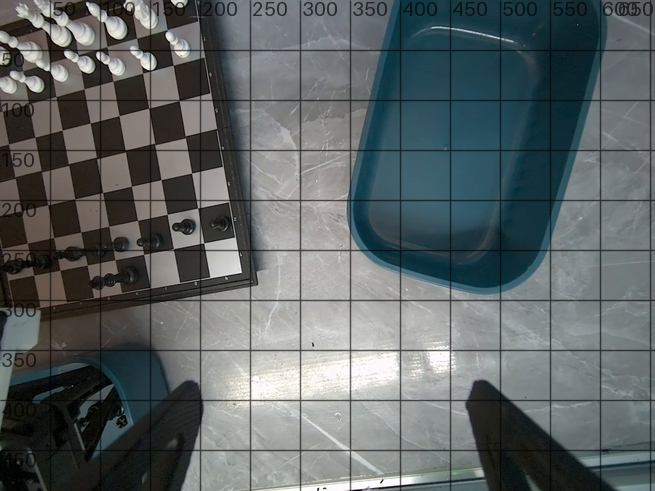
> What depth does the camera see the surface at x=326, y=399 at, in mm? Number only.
316
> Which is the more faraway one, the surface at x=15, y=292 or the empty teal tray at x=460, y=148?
surface at x=15, y=292
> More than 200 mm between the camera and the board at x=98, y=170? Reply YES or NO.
YES
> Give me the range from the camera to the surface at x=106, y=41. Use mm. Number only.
299
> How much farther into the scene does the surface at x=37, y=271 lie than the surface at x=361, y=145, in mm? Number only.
102
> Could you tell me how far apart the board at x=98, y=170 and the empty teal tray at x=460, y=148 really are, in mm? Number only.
391
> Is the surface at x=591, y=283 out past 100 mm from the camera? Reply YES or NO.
YES
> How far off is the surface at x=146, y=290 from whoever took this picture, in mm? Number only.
313
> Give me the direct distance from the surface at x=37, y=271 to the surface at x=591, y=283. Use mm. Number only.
605
